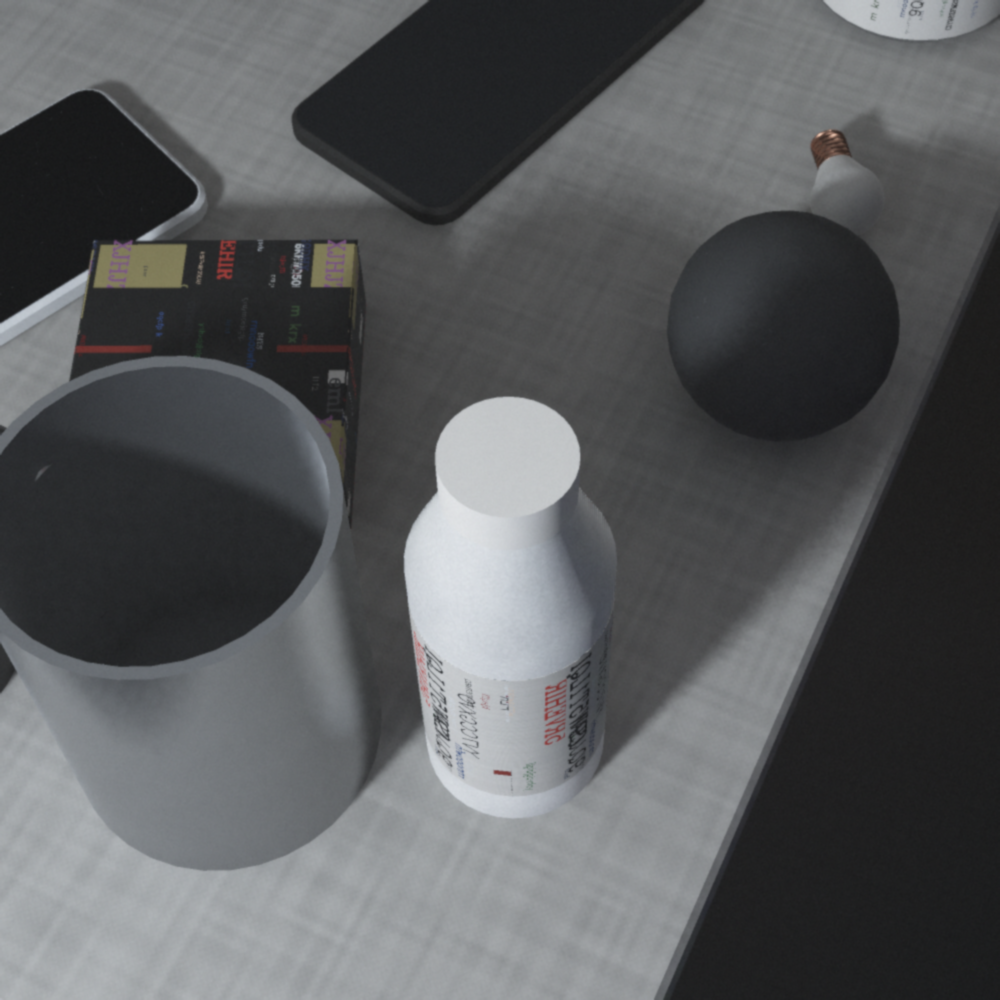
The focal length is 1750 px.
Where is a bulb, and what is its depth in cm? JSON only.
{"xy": [844, 185], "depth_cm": 55.3}
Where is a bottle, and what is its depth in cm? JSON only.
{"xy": [511, 611], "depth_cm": 37.9}
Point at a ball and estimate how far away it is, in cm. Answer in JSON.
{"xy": [783, 325], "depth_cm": 47.7}
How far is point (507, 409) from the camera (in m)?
0.369
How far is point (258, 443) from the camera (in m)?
0.428
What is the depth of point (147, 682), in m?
0.366
